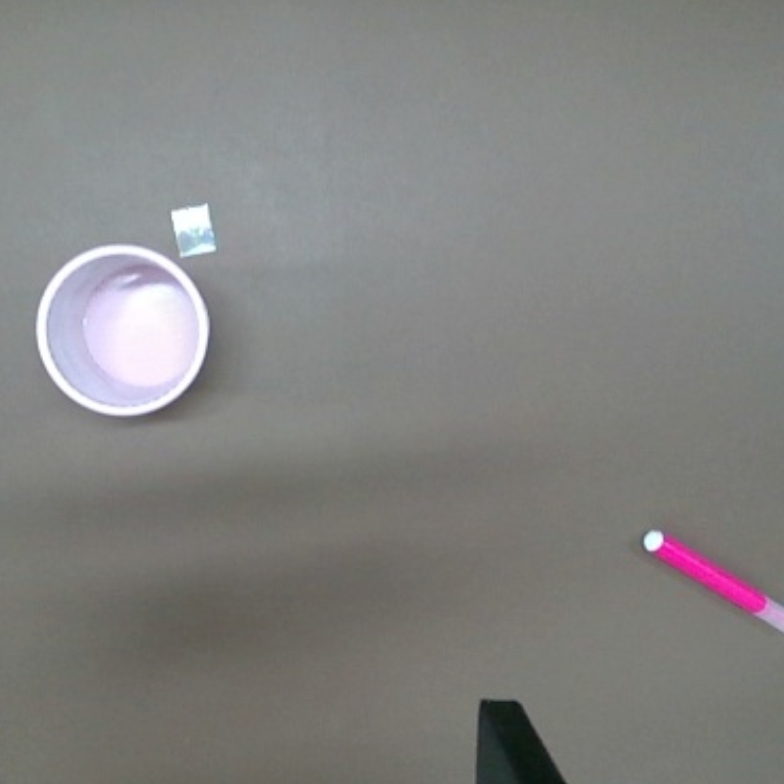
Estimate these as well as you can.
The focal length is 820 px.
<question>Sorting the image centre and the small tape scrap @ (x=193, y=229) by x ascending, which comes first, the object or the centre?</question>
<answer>The object</answer>
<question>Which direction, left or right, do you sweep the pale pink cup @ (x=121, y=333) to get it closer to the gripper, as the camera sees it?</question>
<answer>Right</answer>
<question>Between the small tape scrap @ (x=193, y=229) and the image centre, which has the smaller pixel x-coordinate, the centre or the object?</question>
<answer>The object</answer>
